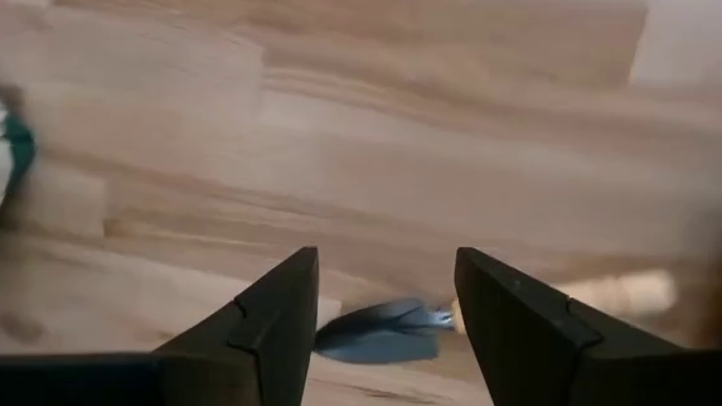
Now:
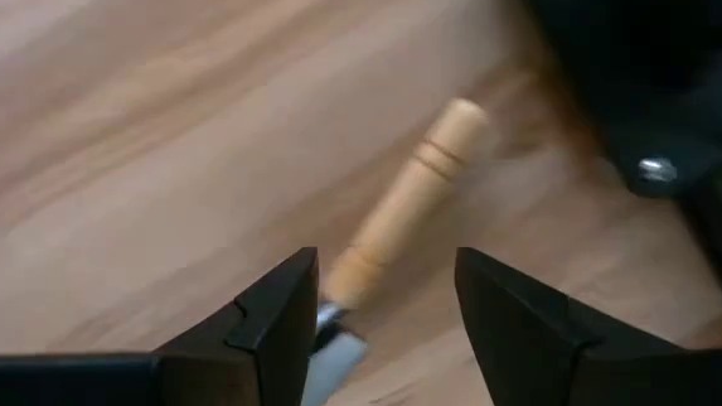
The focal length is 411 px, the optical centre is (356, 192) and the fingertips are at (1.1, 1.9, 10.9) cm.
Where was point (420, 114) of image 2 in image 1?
[621, 251]
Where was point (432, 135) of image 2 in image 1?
[626, 280]
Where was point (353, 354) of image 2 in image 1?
[429, 351]
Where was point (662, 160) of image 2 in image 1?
out of view
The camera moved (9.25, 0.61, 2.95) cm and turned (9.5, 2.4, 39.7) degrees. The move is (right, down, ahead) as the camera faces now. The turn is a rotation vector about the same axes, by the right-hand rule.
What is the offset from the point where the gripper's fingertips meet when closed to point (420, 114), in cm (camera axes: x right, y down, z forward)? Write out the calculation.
Match in image 1: (621, 251)
Lens distortion: small
With the camera's turn undone = (621, 251) rotated by (-9.5, -2.4, -39.7) degrees = (598, 139)
Shift in x = 598 - 420 = 178 px
Pixels from centre = 598 - 356 = 242 px
Depth = (focal length * move right - pixels from centre * move ahead) / shift = (411 * 9.25 - 242 * 2.95) / 178 = (3801.75 - 713.9) / 178 = 3087.85 / 178 = 17.3 cm
Right of the camera = (x - centre x) * depth / focal length = (420 - 356) * 17.3 / 411 = 2.7 cm
Down from the camera = (y - centre y) * depth / focal length = (114 - 192) * 17.3 / 411 = -3.3 cm
From the fingertips = (right, down, depth) - fingertips = (2.7, -3.3, 17.3) - (1.1, 1.9, 10.9) = (1.6, -5.2, 6.4) cm
Between the fingers? no
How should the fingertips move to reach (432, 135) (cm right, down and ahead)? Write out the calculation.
Match in image 1: (626, 280)
Lens distortion: small
With the camera's turn undone = (626, 280) rotated by (-9.5, -2.4, -39.7) degrees = (622, 157)
Shift in x = 622 - 432 = 190 px
Pixels from centre = 622 - 356 = 266 px
Depth = (focal length * move right - pixels from centre * move ahead) / shift = (411 * 9.25 - 266 * 2.95) / 190 = (3801.75 - 784.7) / 190 = 3017.05 / 190 = 15.9 cm
Right of the camera = (x - centre x) * depth / focal length = (432 - 356) * 15.9 / 411 = 2.9 cm
Down from the camera = (y - centre y) * depth / focal length = (135 - 192) * 15.9 / 411 = -2.2 cm
From the fingertips = (right, down, depth) - fingertips = (2.9, -2.2, 15.9) - (1.1, 1.9, 10.9) = (1.8, -4.1, 5.0) cm
Between the fingers? no
